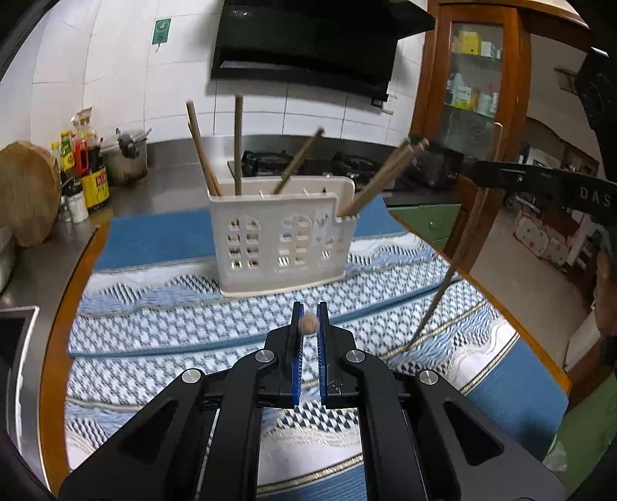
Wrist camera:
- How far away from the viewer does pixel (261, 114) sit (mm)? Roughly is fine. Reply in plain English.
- The depth of pixel (261, 114) is 948 millimetres.
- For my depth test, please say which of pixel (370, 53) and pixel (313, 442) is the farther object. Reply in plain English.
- In terms of distance to the camera, between pixel (370, 53) and pixel (313, 442) the larger belongs to pixel (370, 53).
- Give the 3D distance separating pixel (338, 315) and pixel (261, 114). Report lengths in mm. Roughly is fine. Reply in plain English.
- The estimated distance from pixel (261, 114) to pixel (338, 315) is 989 millimetres.
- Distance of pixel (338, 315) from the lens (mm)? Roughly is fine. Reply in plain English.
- In camera coordinates, pixel (338, 315) has a depth of 308 millimetres.
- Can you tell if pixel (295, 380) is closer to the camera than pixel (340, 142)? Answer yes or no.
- Yes.
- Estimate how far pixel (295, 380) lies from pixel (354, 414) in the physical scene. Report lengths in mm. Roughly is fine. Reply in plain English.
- The distance from pixel (354, 414) to pixel (295, 380) is 181 millimetres.
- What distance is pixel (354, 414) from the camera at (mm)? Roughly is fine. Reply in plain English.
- Pixel (354, 414) is at a depth of 197 millimetres.
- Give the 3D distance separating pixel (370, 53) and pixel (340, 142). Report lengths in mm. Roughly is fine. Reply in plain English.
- Between pixel (370, 53) and pixel (340, 142), the distance is 530 millimetres.
